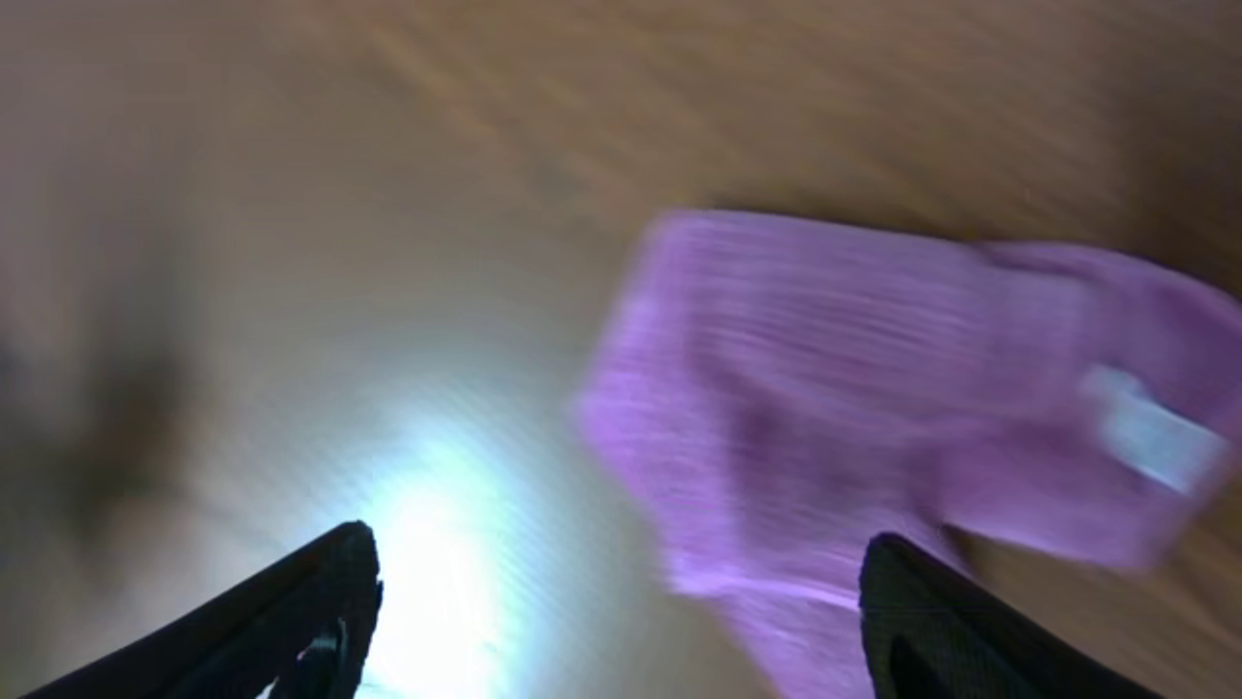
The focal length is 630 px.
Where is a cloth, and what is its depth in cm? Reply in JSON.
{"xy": [876, 389], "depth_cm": 21.8}
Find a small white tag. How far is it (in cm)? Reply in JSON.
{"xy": [1155, 432], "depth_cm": 20.2}
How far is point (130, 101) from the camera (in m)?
0.28
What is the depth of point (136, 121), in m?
0.28
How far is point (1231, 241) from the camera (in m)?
0.20
